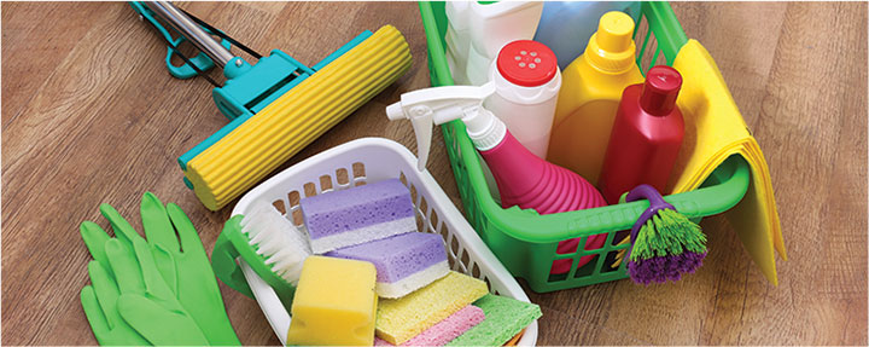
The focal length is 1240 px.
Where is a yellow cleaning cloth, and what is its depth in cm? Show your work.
Pixel: (716, 146)
Edges: (682, 47), (776, 284)
Span in pixels = √((776 - 682)² + (284 - 47)²) = 255 px
Real span ≈ 21.1 cm
Distance = focal length × real span / span in pixels = 1240 × 21.1 / 255 = 102.6 cm
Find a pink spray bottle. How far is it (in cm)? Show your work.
Pixel: (502, 157)
Edges: (408, 92), (604, 237)
Span in pixels = √((604 - 408)² + (237 - 92)²) = 244 px
Real span ≈ 20.0 cm
Distance = focal length × real span / span in pixels = 1240 × 20.0 / 244 = 101.6 cm
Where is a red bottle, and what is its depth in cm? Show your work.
Pixel: (643, 136)
Edges: (617, 202), (669, 67)
Span in pixels = √((669 - 617)² + (202 - 67)²) = 145 px
Real span ≈ 11.8 cm
Distance = focal length × real span / span in pixels = 1240 × 11.8 / 145 = 100.9 cm
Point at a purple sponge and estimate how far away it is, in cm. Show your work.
Pixel: (401, 261)
Edges: (326, 254), (448, 265)
Span in pixels = √((448 - 326)² + (265 - 254)²) = 122 px
Real span ≈ 10.2 cm
Distance = focal length × real span / span in pixels = 1240 × 10.2 / 122 = 103.7 cm
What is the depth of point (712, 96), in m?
1.016
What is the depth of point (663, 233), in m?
0.957
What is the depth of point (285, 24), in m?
1.344
